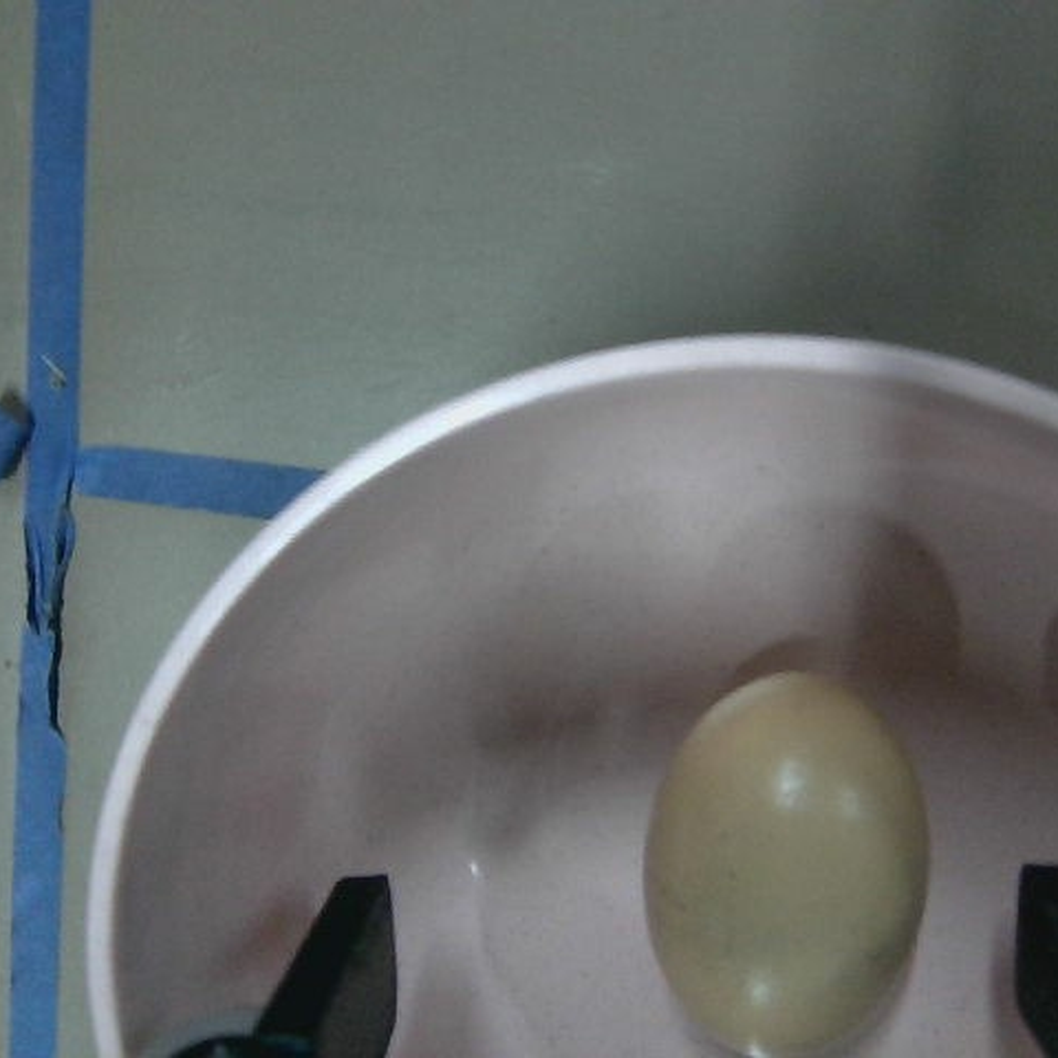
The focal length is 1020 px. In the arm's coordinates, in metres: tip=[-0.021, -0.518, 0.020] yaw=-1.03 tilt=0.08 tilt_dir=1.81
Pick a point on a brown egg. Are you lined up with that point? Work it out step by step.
Brown egg: at (792, 858)
Where the gripper would land: (698, 899)
Offset right in the picture: about 0.014 m
Offset up in the picture: about 0.013 m
Picture right, in the arm's axes = (cos(yaw), sin(yaw)) = (cos(-1.03), sin(-1.03)) = (0.515, -0.857)
Picture up, in the arm's axes = (-sin(yaw), cos(yaw)) = (0.857, 0.515)
Move = offset right * picture right + offset up * picture up = 0.014 * (0.515, -0.857) + 0.013 * (0.857, 0.515) = (0.018, -0.005) m
Goal = tip + move = (-0.021, -0.518) + (0.018, -0.005) = (-0.003, -0.523) m
Distance to move = sqrt(0.018^2 + (-0.005)^2) = 0.019 m
Lined up (within 0.02 m)? 0.019 < 0.02, so yes
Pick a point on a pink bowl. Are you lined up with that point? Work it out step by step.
Pink bowl: at (239, 640)
Where the gripper would land: (698, 899)
Offset right in the picture: about -0.052 m
Offset up in the picture: about 0.050 m
Picture right, in the arm's axes = (cos(yaw), sin(yaw)) = (cos(-1.03), sin(-1.03)) = (0.515, -0.857)
Picture up, in the arm's axes = (-sin(yaw), cos(yaw)) = (0.857, 0.515)
Move = offset right * picture right + offset up * picture up = -0.052 * (0.515, -0.857) + 0.050 * (0.857, 0.515) = (0.016, 0.070) m
Goal = tip + move = (-0.021, -0.518) + (0.016, 0.070) = (-0.005, -0.448) m
Distance to move = sqrt(0.016^2 + 0.070^2) = 0.072 m
Lined up (within 0.02 m)? 0.072 >= 0.02, so no
